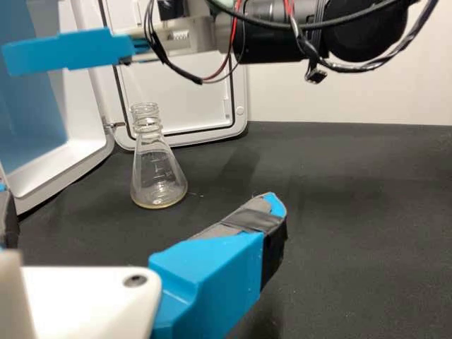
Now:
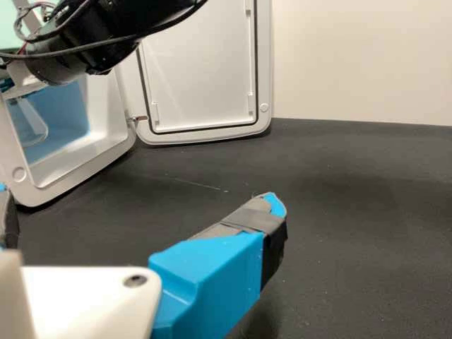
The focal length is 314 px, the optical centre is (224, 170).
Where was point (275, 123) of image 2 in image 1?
[251, 125]
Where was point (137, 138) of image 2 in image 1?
[115, 143]
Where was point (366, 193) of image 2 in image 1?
[336, 189]
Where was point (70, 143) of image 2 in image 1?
[48, 151]
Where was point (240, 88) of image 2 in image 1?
[216, 93]
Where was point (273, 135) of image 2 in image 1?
[250, 137]
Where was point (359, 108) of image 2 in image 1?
[330, 109]
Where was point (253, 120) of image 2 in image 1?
[230, 123]
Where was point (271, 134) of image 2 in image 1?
[248, 136]
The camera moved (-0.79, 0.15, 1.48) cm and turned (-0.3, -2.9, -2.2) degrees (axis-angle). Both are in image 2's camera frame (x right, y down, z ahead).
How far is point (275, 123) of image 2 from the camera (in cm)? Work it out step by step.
In image 1: (251, 125)
Lens distortion: small
Without the rotation = (251, 125) rotated by (0.3, 2.9, 2.2) degrees = (269, 124)
Disparity in x = 269 - 275 = -6 px, too small to triangulate
Depth ≈ 69.1 cm
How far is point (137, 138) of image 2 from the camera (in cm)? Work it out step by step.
In image 1: (115, 143)
Lens distortion: small
Without the rotation = (115, 143) rotated by (0.3, 2.9, 2.2) degrees = (134, 138)
Disparity in x = 134 - 137 = -3 px, too small to triangulate
Depth ≈ 64.8 cm
